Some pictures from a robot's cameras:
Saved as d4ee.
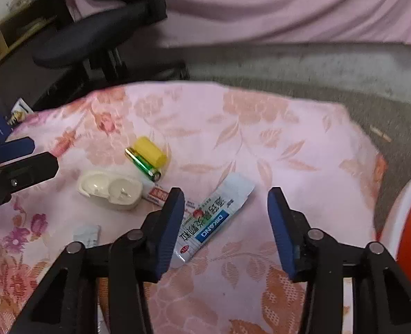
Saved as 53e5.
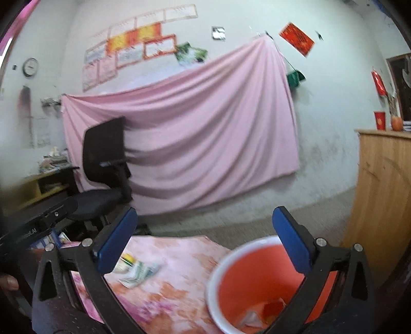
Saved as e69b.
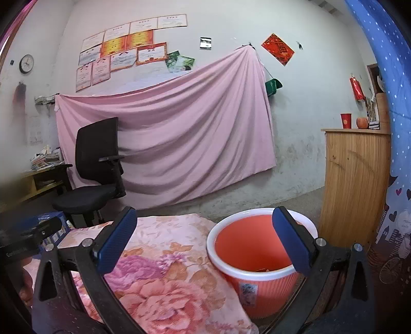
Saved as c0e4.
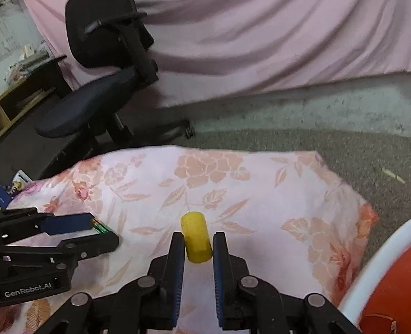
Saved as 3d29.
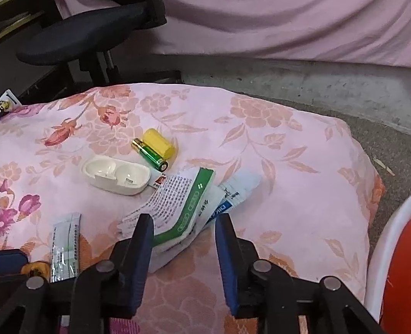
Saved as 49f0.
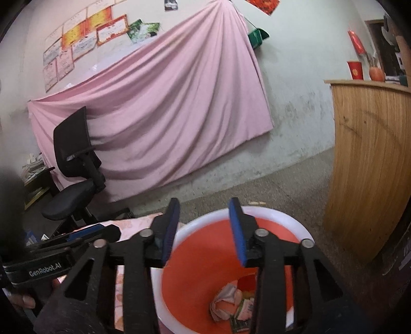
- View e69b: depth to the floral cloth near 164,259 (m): 0.270
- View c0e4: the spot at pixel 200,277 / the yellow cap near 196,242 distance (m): 0.029
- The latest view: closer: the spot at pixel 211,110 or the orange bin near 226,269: orange bin near 226,269
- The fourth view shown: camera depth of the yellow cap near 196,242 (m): 0.121
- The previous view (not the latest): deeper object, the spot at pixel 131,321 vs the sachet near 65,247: sachet near 65,247
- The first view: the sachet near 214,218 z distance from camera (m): 0.141
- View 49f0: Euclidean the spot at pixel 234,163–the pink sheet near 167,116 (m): 0.599
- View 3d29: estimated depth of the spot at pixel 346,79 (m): 0.838
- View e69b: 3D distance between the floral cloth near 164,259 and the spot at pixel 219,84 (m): 1.221
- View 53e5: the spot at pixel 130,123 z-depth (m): 1.022
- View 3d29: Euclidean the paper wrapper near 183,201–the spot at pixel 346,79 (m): 1.019
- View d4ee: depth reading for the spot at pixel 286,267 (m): 0.074
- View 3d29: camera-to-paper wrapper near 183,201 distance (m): 0.148
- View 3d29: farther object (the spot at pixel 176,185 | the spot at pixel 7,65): spot at pixel 7,65
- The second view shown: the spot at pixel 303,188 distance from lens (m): 1.147
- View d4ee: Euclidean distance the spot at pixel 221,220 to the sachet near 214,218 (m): 0.005
